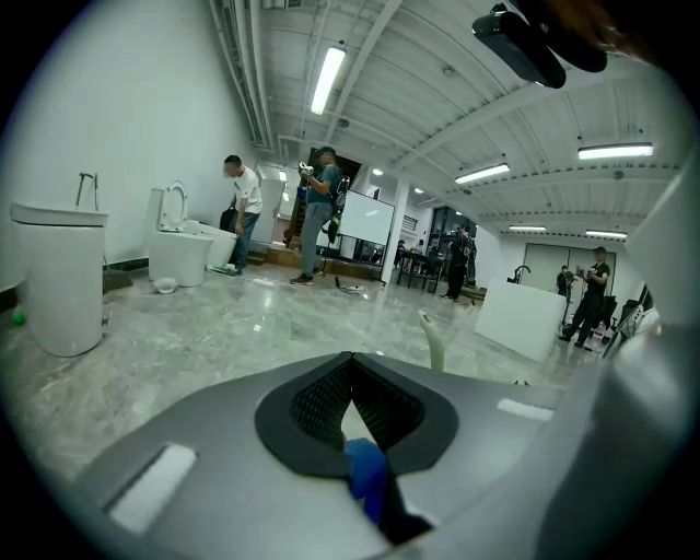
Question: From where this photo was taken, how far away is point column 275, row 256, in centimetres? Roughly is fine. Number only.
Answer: 260

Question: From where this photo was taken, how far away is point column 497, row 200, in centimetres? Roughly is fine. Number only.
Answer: 241

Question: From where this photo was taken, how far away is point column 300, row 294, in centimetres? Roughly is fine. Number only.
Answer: 142

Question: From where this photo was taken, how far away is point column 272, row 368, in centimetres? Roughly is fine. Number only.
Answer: 53

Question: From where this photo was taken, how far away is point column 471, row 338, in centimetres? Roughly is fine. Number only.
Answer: 110

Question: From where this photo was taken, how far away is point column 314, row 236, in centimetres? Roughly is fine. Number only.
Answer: 169

